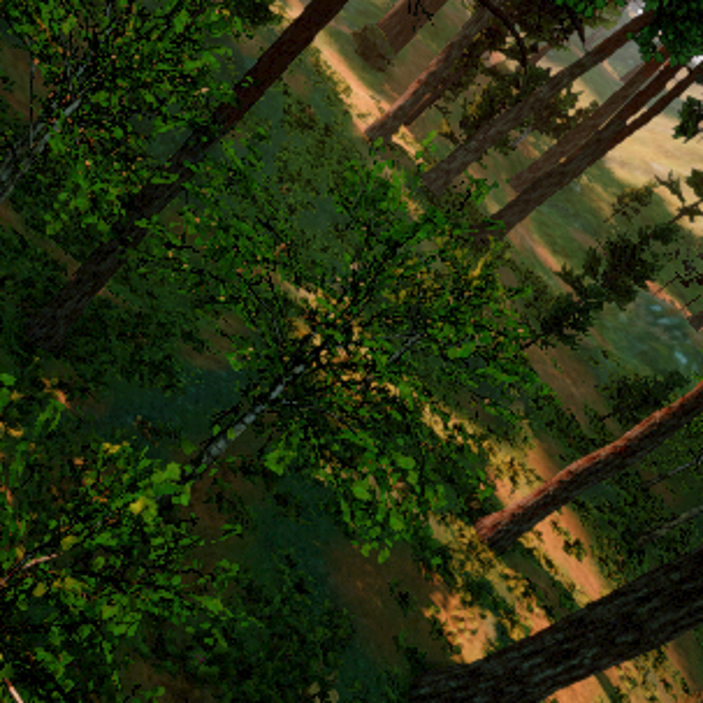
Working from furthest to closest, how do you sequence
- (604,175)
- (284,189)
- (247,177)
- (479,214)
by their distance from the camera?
(604,175), (479,214), (284,189), (247,177)

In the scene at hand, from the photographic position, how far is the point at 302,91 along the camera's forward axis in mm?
30803

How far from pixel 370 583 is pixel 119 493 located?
413 inches

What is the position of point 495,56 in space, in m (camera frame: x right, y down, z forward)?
(11.97, -25.84, 66.73)

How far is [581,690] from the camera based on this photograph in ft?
57.7

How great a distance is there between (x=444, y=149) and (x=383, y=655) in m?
32.3

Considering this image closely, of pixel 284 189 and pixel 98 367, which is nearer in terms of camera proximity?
pixel 98 367

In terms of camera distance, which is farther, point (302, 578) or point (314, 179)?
point (314, 179)

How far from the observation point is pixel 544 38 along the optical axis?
115ft

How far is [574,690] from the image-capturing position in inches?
685

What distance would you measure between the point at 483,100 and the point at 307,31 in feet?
73.6

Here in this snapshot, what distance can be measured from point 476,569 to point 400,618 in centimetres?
325

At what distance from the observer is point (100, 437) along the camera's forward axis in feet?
45.2

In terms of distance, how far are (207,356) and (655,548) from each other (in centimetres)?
1587

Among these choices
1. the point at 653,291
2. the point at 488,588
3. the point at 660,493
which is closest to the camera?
the point at 488,588

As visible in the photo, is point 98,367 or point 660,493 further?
point 660,493

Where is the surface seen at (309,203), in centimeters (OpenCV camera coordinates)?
(-168, -554, 2737)

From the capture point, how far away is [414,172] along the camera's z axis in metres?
31.6

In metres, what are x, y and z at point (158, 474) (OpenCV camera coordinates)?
(-1.64, 1.02, 6.11)

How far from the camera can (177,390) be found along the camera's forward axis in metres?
16.7

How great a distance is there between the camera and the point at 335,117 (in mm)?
31187

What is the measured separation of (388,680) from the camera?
13993 millimetres

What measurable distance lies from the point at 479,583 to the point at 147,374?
8.75m
